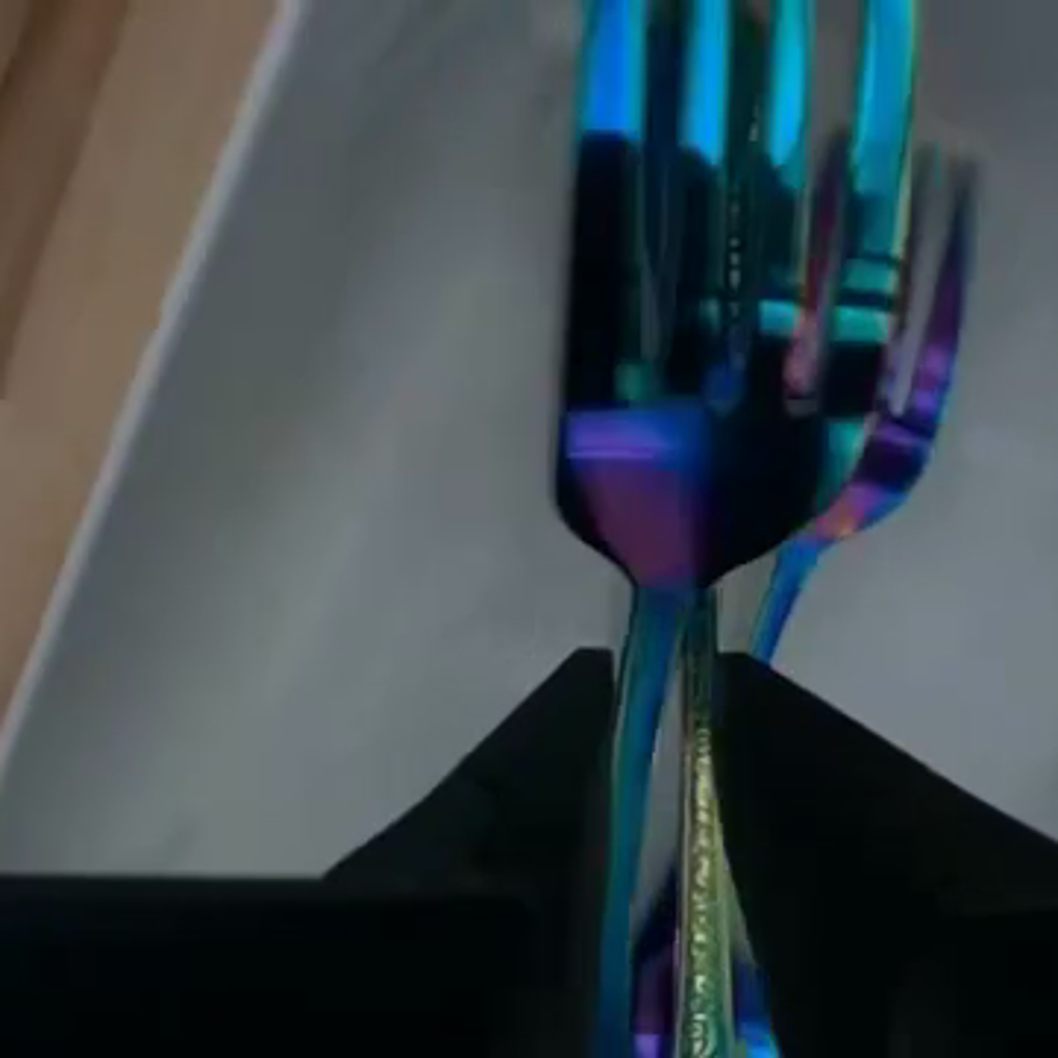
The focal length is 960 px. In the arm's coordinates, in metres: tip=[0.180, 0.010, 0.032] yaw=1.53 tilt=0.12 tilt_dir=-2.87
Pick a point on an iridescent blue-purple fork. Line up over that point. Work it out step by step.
Iridescent blue-purple fork: at (668, 324)
Spot straight below the gripper: (661, 580)
Offset right in the picture ≈ -0.002 m
Offset up in the picture ≈ 0.043 m
Picture right, in the arm's axes = (cos(yaw), sin(yaw)) = (cos(1.53), sin(1.53)) = (0.041, 0.999)
Picture up, in the arm's axes = (-sin(yaw), cos(yaw)) = (-0.999, 0.041)
Move = offset right × picture right + offset up × picture up = -0.002 × (0.041, 0.999) + 0.043 × (-0.999, 0.041) = (-0.043, 0.000) m
Goal = tip + move = (0.180, 0.010) + (-0.043, 0.000) = (0.137, 0.010) m
Distance to move = √((-0.043)² + 0.000²) = 0.043 m
Already lined up (within 0.02 m)? 0.043 ≥ 0.02, so no
